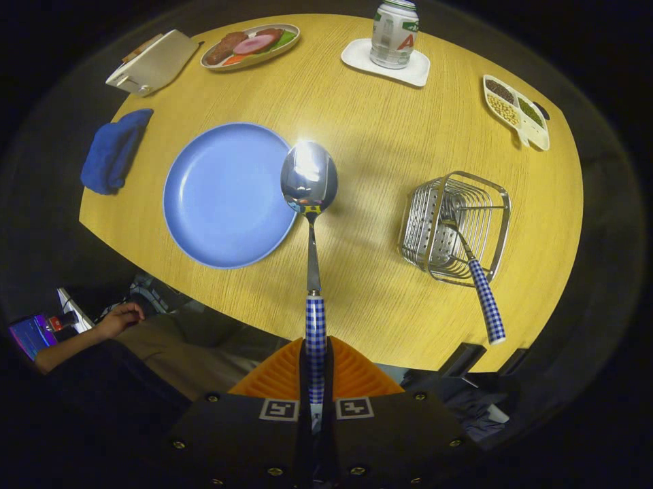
* **the surface at [375, 191] depth from viewpoint:** 10 in
* **the blue plate located at [217, 197] depth from viewpoint:** 11 in
* **the surface at [383, 236] depth from viewpoint:** 10 in
* **the round wooden table located at [367, 136] depth from viewpoint:** 10 in
